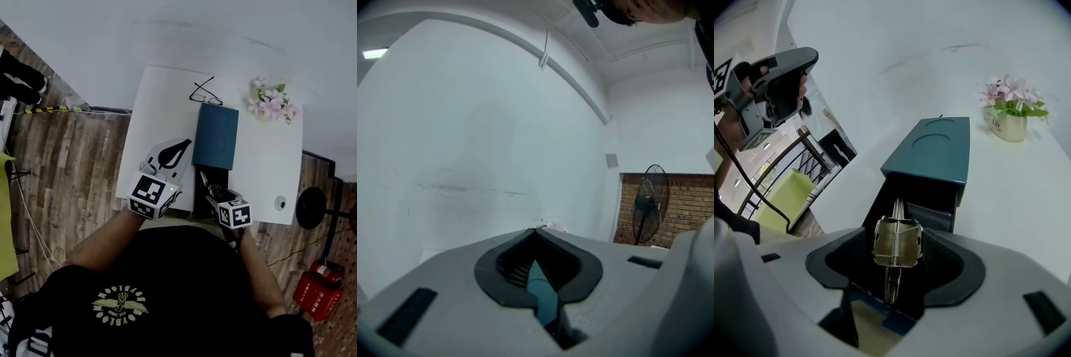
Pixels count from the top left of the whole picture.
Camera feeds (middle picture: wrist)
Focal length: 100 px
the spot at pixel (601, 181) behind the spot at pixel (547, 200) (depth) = 21.8 inches
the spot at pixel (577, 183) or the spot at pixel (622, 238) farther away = The spot at pixel (622, 238)
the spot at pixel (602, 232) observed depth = 50.5 inches
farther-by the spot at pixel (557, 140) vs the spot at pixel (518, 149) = 6.8 inches
